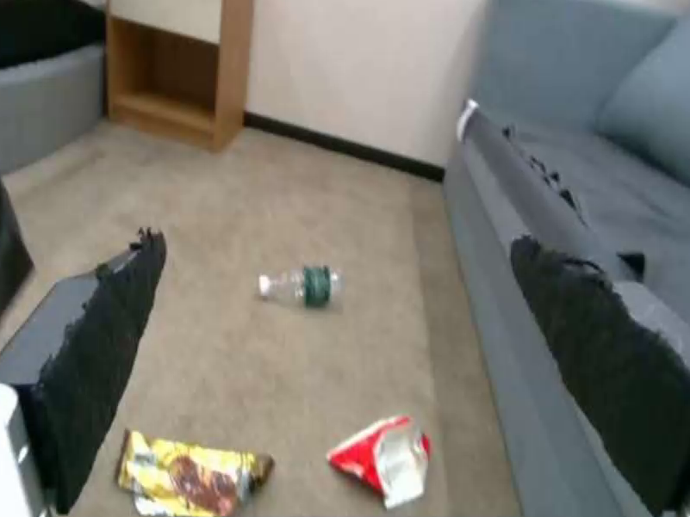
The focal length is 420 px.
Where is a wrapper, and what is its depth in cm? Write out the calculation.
Location: (189, 480)
Opposite edges: (117, 469), (250, 492)
Size in pixels = sqrt((250 - 117)^2 + (492 - 469)^2) = 135 px
True size ≈ 17.0 cm
Distance from the camera = focal length * true size / size in pixels = 420 * 17.0 / 135 = 52.9 cm
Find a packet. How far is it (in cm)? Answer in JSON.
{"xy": [382, 458], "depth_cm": 60.1}
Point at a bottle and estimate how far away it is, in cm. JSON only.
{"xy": [300, 286], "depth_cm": 89.2}
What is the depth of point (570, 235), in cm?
60.2
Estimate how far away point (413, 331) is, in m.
0.907
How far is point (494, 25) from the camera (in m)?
1.342
